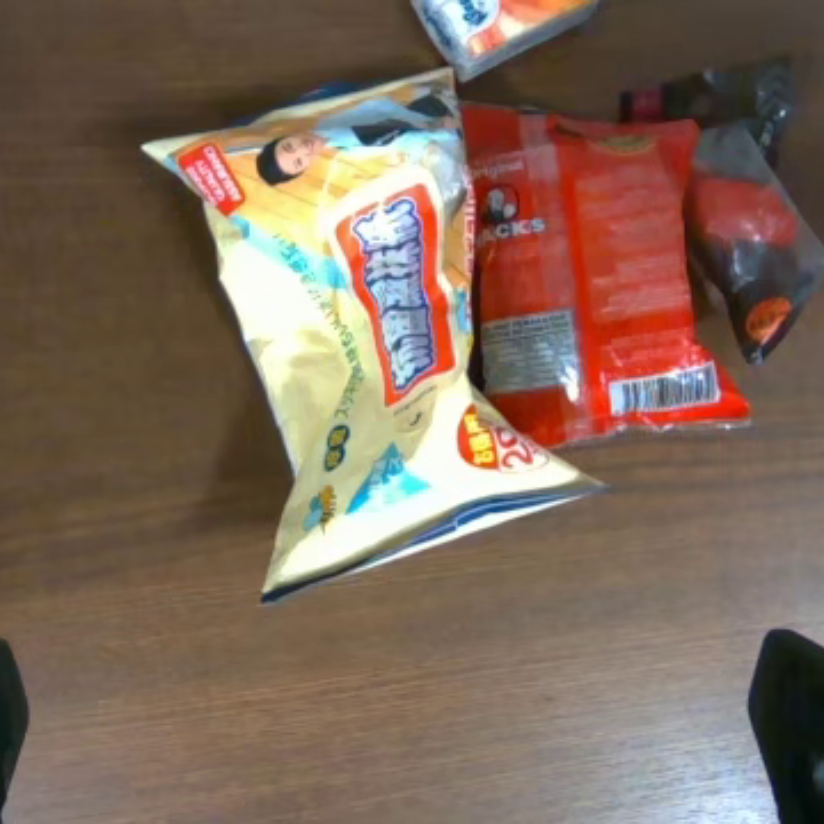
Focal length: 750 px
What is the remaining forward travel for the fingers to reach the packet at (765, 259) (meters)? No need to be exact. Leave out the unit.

0.25

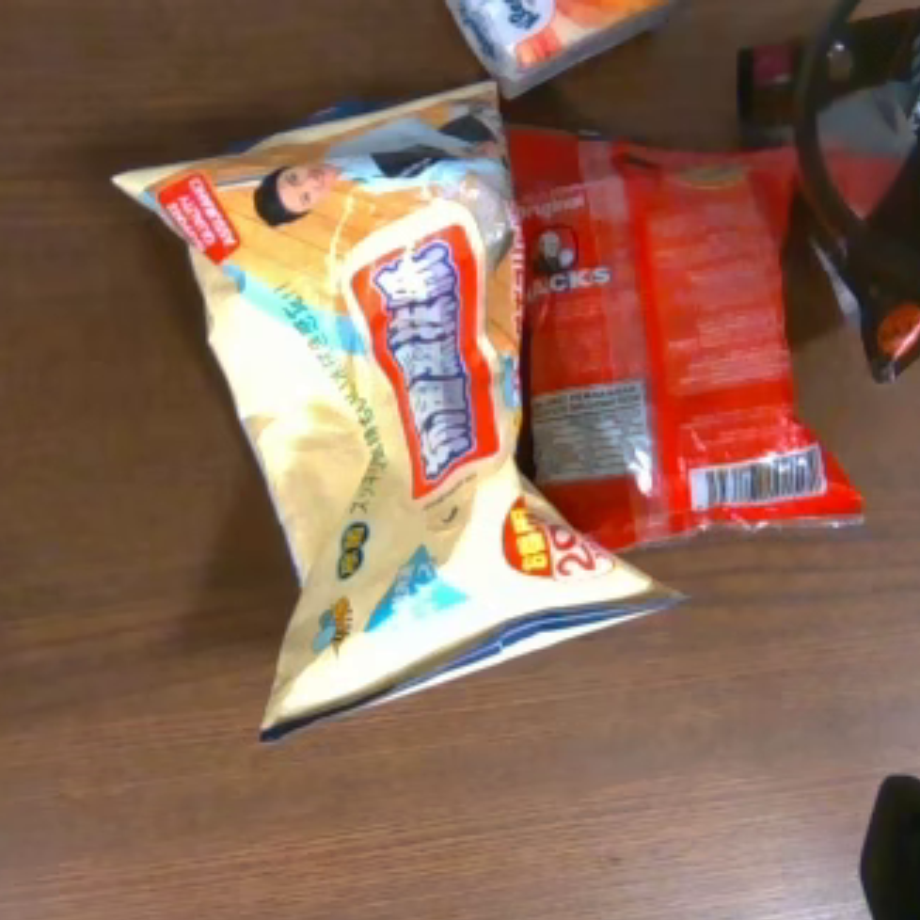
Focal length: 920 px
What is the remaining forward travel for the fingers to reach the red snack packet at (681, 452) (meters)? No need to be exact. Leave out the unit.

0.21

